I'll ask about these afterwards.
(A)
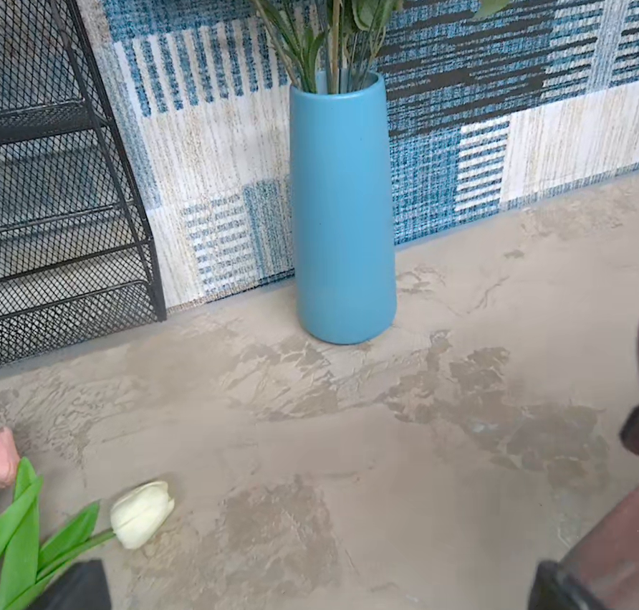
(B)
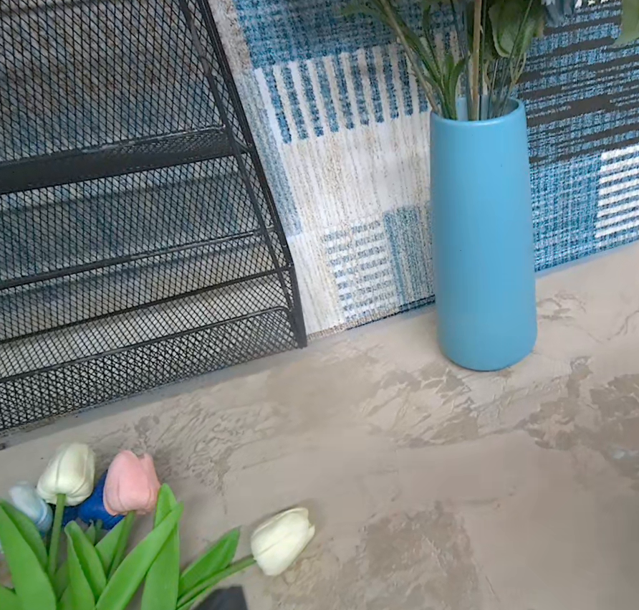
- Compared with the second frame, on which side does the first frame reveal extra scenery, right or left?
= right
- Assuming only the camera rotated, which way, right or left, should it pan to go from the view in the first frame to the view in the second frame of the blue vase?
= left
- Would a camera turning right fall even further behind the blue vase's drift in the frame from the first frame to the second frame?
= no
